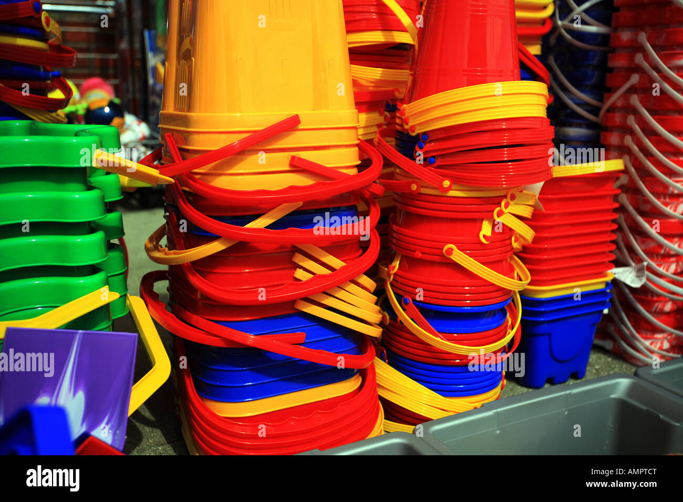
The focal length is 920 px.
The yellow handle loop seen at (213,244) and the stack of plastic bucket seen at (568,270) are 507 mm apart.
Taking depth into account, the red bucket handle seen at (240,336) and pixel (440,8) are 418 mm apart.
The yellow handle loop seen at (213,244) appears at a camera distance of 920 mm.
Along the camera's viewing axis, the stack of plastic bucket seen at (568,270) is 1200 mm out.
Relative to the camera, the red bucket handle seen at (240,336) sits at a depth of 935 mm.
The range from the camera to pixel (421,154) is 1041 mm.
